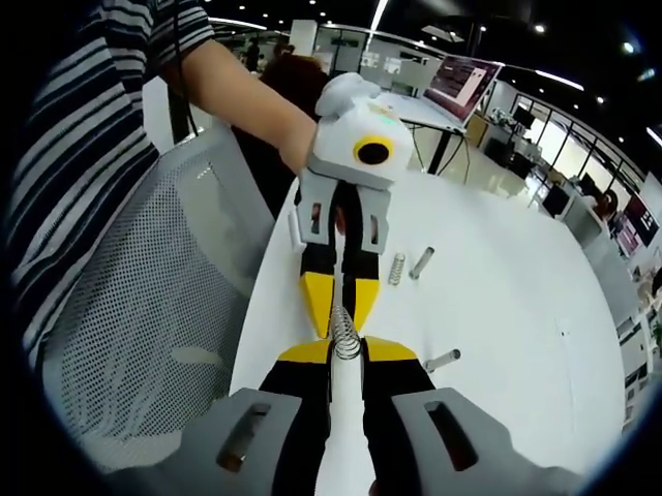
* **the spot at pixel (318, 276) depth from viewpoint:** 152mm
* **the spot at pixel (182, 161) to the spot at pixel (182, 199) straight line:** 42mm
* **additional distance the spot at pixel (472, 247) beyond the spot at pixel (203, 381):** 209mm
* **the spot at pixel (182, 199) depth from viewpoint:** 184mm
